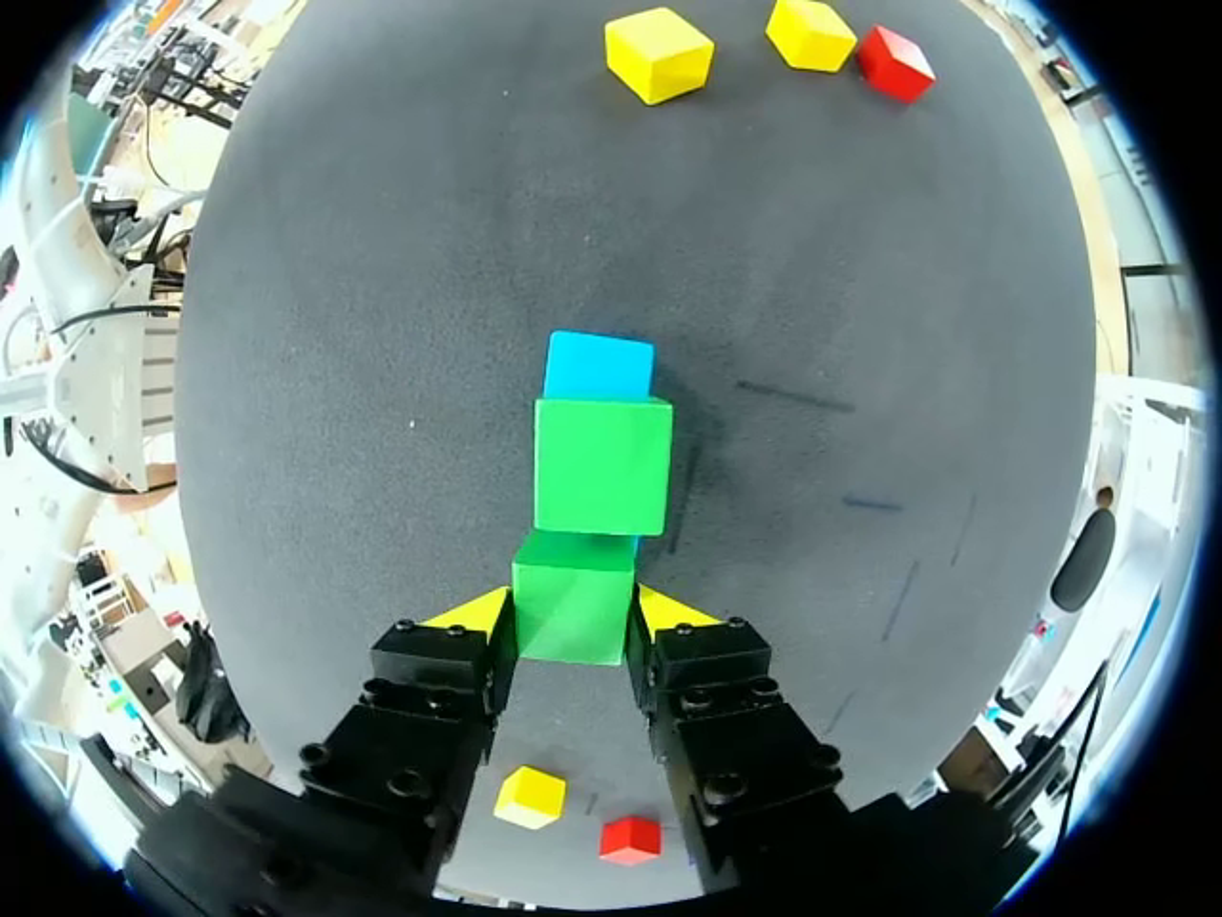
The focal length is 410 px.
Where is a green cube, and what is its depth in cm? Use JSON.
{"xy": [600, 449], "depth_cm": 8.6}
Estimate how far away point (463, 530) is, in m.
0.16
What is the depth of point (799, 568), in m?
0.15
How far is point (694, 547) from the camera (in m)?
0.15
